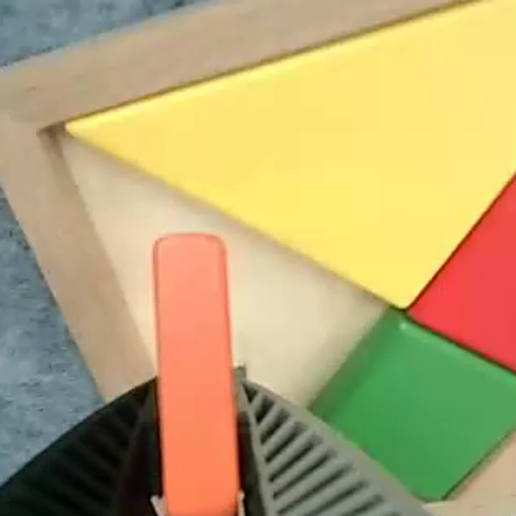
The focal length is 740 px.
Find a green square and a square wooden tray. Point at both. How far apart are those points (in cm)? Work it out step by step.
Green square: pixel (419, 398), depth ≈ 14.6 cm
Square wooden tray: pixel (25, 175), depth ≈ 12.7 cm
Gap in the image plane ≈ 8.3 cm
Depth gap = 14.6 - 12.7 = 1.9 cm
Straight-line distance = √(gap in the image plane² + depth gap²) = √(8.3² + 1.9²) = 8.5 cm
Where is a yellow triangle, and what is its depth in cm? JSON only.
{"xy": [353, 160], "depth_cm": 12.2}
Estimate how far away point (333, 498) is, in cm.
9.7
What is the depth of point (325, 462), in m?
0.105
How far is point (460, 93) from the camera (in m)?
0.117
